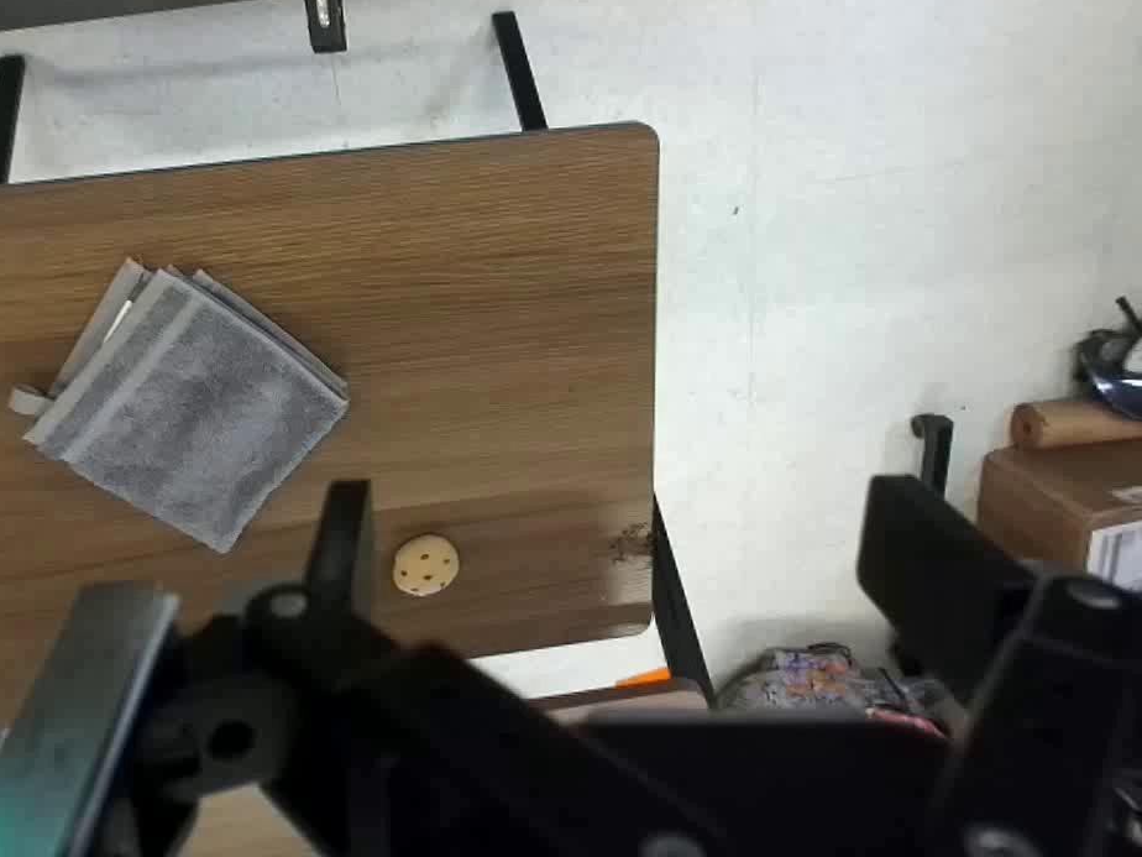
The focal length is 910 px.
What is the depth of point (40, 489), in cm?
68.7
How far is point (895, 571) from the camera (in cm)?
15.3
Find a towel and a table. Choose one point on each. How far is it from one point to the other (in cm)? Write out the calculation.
Towel: at (193, 406), depth: about 66.1 cm
Table: at (483, 239), depth: about 65.0 cm
Gap across the image: about 24.3 cm
Depth gap = 66.1 - 65.0 = 1.1 cm
Distance = sqrt(gap across the image^2 + depth gap^2) = sqrt(24.3^2 + 1.1^2) = 24.3 cm
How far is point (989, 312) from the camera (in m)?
1.479
